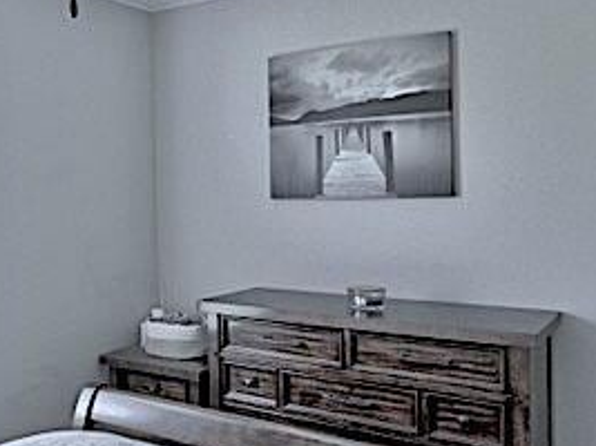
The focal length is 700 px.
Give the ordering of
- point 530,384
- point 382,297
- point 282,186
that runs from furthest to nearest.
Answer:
point 282,186 > point 382,297 > point 530,384

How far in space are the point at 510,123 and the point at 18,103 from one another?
7.31ft

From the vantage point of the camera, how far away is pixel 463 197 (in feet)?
9.81

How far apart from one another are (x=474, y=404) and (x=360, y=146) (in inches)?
51.5

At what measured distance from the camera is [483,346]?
2468mm

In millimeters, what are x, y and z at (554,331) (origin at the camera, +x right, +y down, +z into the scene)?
(1000, 418, 2684)

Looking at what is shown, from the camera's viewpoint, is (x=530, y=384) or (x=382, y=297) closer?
(x=530, y=384)

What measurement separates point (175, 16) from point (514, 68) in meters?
1.98

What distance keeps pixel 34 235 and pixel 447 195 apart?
1.95m

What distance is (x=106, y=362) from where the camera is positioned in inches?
144

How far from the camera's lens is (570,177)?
2718 mm

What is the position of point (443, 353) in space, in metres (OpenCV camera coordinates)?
(0.54, 0.48, 2.56)

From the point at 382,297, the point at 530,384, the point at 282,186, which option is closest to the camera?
the point at 530,384

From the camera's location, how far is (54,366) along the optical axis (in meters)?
3.50

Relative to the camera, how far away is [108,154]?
374 cm

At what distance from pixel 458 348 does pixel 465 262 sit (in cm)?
57

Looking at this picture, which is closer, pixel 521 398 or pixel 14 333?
pixel 521 398

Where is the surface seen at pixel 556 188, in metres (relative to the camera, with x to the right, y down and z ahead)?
(1.04, -0.14, 2.75)

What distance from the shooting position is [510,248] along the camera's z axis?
9.45 feet

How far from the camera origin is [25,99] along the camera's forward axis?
130 inches

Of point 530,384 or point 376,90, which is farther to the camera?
point 376,90

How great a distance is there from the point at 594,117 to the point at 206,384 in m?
2.08

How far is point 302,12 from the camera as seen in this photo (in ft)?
11.2
